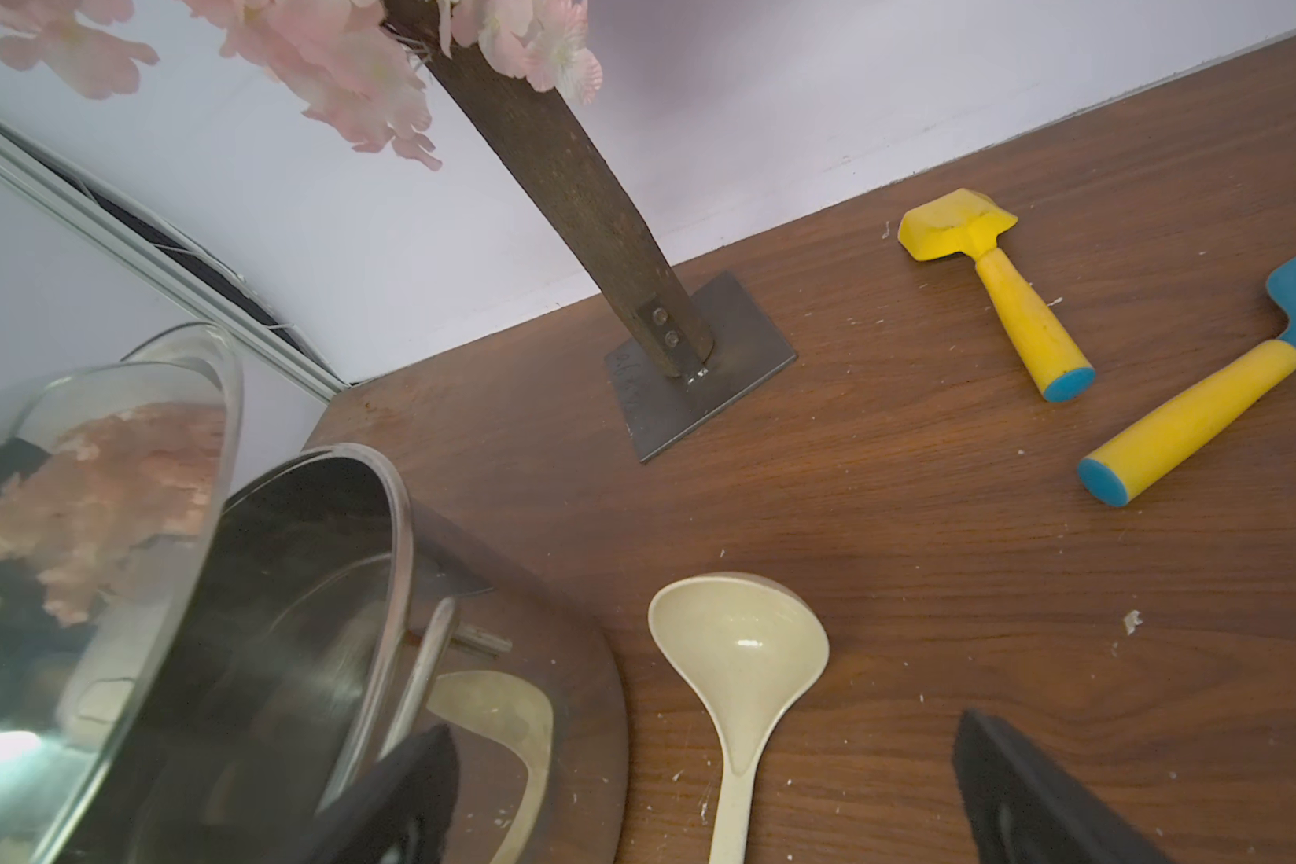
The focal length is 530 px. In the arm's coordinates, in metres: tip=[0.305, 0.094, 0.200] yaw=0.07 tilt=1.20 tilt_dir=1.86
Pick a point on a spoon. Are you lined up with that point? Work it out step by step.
Spoon: at (739, 635)
Where the gripper would land if it went straight down: (908, 850)
Offset right in the image ≈ -0.056 m
Offset up in the image ≈ 0.085 m
Image right, in the arm's axes = (cos(yaw), sin(yaw)) = (cos(0.07), sin(0.07)) = (0.998, 0.070)
Image up, in the arm's axes = (-sin(yaw), cos(yaw)) = (-0.070, 0.998)
Move = offset right * image right + offset up * image up = -0.056 * (0.998, 0.070) + 0.085 * (-0.070, 0.998) = (-0.062, 0.081) m
New position = tip + move = (0.305, 0.094) + (-0.062, 0.081) = (0.243, 0.175) m
Distance to move = sqrt((-0.062)^2 + 0.081^2) = 0.102 m
Lined up (within 0.02 m)? 0.102 >= 0.02, so no
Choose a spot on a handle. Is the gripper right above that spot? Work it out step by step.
Handle: at (1159, 442)
Where the gripper would land if it went straight down: (908, 850)
Offset right in the image ≈ 0.149 m
Offset up in the image ≈ 0.137 m
Image right, in the arm's axes = (cos(yaw), sin(yaw)) = (cos(0.07), sin(0.07)) = (0.998, 0.070)
Image up, in the arm's axes = (-sin(yaw), cos(yaw)) = (-0.070, 0.998)
Move = offset right * image right + offset up * image up = 0.149 * (0.998, 0.070) + 0.137 * (-0.070, 0.998) = (0.139, 0.147) m
New position = tip + move = (0.305, 0.094) + (0.139, 0.147) = (0.444, 0.241) m
Distance to move = sqrt(0.139^2 + 0.147^2) = 0.202 m
Lined up (within 0.02 m)? 0.202 >= 0.02, so no
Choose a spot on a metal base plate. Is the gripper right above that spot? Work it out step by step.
Metal base plate: at (666, 406)
Where the gripper would land if it went straight down: (908, 850)
Offset right in the image ≈ -0.116 m
Offset up in the image ≈ 0.287 m
Image right, in the arm's axes = (cos(yaw), sin(yaw)) = (cos(0.07), sin(0.07)) = (0.998, 0.070)
Image up, in the arm's axes = (-sin(yaw), cos(yaw)) = (-0.070, 0.998)
Move = offset right * image right + offset up * image up = -0.116 * (0.998, 0.070) + 0.287 * (-0.070, 0.998) = (-0.136, 0.278) m
New position = tip + move = (0.305, 0.094) + (-0.136, 0.278) = (0.169, 0.372) m
Distance to move = sqrt((-0.136)^2 + 0.278^2) = 0.309 m
Lined up (within 0.02 m)? 0.309 >= 0.02, so no
